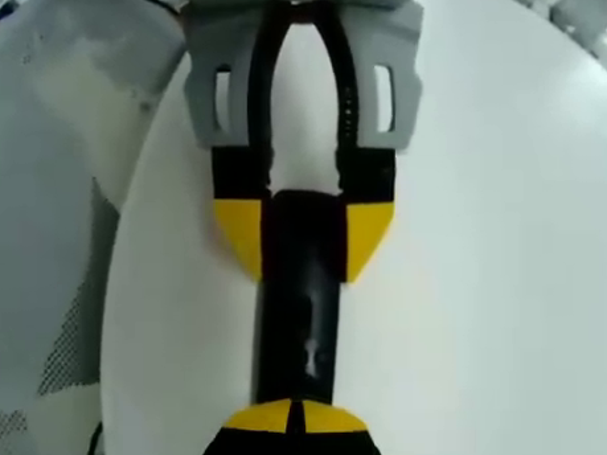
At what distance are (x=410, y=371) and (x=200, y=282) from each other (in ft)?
0.412

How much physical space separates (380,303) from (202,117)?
12.4 centimetres

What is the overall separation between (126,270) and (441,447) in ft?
0.725

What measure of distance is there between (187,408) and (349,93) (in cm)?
17.3

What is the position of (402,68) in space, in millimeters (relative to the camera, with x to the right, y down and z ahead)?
(38, -62, 91)

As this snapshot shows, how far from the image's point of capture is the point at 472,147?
177mm

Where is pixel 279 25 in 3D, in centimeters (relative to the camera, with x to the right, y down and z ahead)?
(-0.9, -9.0, 9.9)

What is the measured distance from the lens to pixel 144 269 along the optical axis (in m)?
0.145

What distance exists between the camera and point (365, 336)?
13.6 cm

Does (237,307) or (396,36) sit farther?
(237,307)

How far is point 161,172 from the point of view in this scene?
16.6cm

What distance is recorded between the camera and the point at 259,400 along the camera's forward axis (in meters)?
0.118

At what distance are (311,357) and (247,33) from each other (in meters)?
0.140

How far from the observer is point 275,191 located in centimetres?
16.1

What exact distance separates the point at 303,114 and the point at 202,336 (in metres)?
0.153

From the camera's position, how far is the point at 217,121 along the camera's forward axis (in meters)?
0.102

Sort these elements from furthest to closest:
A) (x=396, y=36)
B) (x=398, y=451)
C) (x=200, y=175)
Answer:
(x=200, y=175) → (x=398, y=451) → (x=396, y=36)

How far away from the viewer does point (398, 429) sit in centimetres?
11.8

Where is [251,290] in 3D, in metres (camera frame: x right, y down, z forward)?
(-0.027, 0.033, 0.142)

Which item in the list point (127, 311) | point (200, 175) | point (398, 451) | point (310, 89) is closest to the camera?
point (398, 451)

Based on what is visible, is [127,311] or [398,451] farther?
[127,311]

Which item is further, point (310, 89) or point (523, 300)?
point (310, 89)

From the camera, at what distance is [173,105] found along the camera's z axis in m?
0.187
